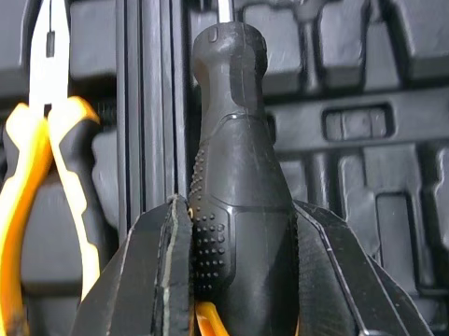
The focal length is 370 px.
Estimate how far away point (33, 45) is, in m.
0.145
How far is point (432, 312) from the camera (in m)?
0.125
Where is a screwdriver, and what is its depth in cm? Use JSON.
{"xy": [245, 266], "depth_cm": 8.0}
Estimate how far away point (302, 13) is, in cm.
13.2
